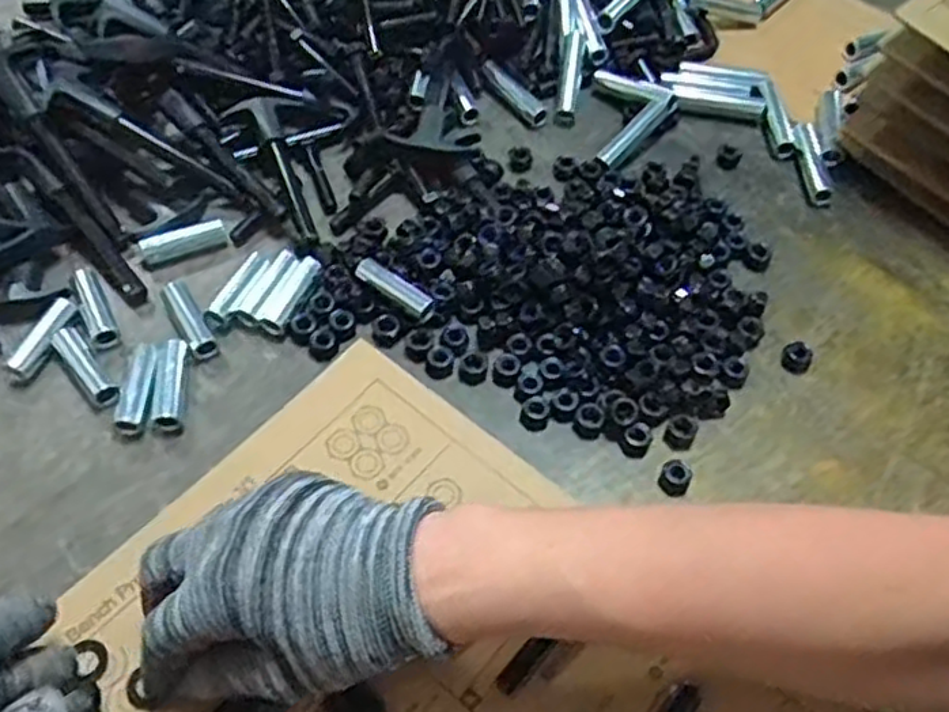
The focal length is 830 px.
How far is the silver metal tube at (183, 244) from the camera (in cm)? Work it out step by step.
Endpoints: (139, 256), (228, 229)
Physical span ≈ 5.6 cm
Apparent span = √((228 - 139)² + (256 - 229)²) = 93 px
Distance from the camera = focal length × physical span / apparent span = 830 × 5.6 / 93 = 50.0 cm
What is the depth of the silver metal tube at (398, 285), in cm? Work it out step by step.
Endpoints: (358, 263), (432, 314)
Physical span ≈ 5.1 cm
Apparent span = √((432 - 358)² + (314 - 263)²) = 90 px
Distance from the camera = focal length × physical span / apparent span = 830 × 5.1 / 90 = 47.0 cm
